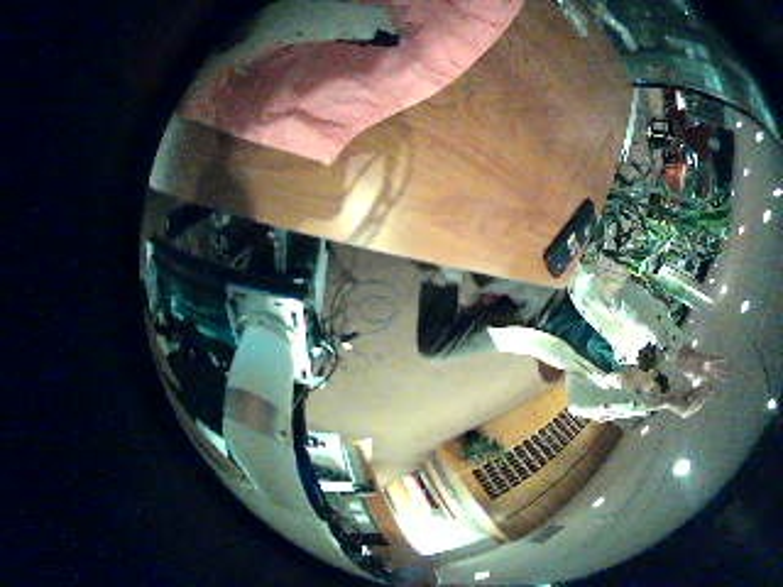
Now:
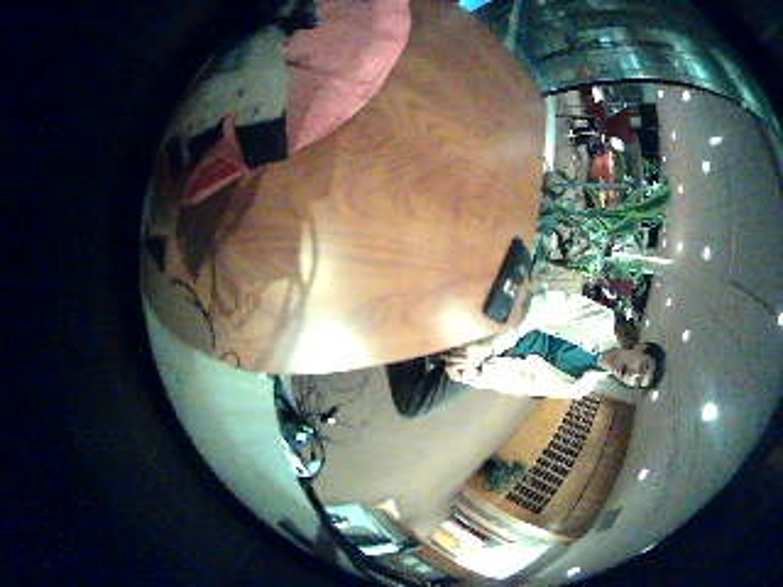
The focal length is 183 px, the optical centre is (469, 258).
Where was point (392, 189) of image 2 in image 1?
[503, 108]
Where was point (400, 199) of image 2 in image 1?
[507, 118]
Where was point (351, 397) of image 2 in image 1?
[375, 328]
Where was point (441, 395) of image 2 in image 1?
[463, 343]
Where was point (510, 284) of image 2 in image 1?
[573, 240]
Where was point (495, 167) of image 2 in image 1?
[584, 126]
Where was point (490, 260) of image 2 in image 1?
[563, 208]
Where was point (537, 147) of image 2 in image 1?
[621, 126]
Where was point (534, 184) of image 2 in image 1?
[612, 159]
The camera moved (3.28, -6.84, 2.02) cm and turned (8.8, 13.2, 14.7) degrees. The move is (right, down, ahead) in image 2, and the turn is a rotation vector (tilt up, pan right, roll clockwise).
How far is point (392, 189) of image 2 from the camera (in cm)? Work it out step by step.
Match in image 1: (503, 108)
Lens distortion: too large to triangulate
Estimated depth: about 16.7 cm
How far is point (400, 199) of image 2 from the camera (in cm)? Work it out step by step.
Match in image 1: (507, 118)
Lens distortion: too large to triangulate
Estimated depth: about 17.5 cm
